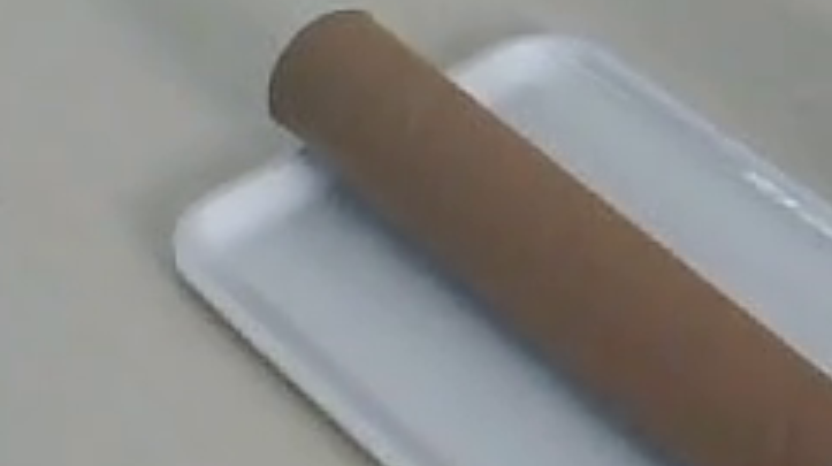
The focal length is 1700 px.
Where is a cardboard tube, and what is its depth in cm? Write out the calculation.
Position in the image: (712, 391)
Edges: (522, 337), (624, 215)
Span in the image = √((624 - 522)² + (337 - 215)²) = 159 px
Physical span ≈ 5.1 cm
Depth = focal length · physical span / span in the image = 1700 · 5.1 / 159 = 54.5 cm
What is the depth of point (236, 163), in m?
0.622
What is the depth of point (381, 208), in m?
0.588
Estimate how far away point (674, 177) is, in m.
0.630
